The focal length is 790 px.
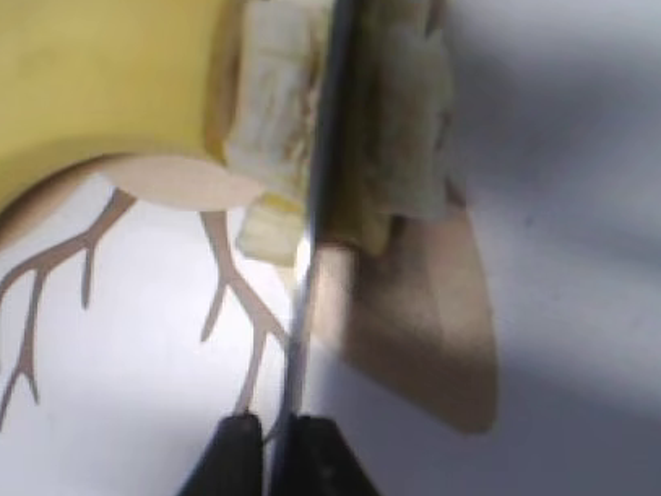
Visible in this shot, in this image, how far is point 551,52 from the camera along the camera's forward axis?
15.0cm

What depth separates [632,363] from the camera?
147 millimetres

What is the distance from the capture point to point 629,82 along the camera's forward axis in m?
0.148

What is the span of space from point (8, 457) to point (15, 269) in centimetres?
4.0

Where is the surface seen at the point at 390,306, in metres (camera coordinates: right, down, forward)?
(0.011, 0.011, 0.152)

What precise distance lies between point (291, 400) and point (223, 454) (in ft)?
0.176

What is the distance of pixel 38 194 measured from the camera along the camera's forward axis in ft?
0.536

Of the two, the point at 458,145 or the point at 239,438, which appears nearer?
the point at 239,438

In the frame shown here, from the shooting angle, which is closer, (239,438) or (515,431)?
(239,438)

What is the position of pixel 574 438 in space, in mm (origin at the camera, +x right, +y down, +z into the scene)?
(44, 34, 148)

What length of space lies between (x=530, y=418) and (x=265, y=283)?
0.055 metres

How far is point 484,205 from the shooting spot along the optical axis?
0.150 m

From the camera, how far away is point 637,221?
0.147m

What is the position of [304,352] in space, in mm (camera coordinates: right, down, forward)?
(-5, 20, 155)

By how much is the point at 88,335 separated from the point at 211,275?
0.030 m

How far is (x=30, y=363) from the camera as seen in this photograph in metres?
0.164

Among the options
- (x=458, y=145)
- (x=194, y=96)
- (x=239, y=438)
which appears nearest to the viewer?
(x=239, y=438)

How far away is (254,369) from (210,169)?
1.60 inches

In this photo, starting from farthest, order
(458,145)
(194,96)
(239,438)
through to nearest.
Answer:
(458,145), (194,96), (239,438)

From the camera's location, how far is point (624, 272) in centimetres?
14.7

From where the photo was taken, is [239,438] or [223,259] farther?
[223,259]

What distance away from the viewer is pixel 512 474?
149 mm

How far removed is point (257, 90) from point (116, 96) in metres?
0.025
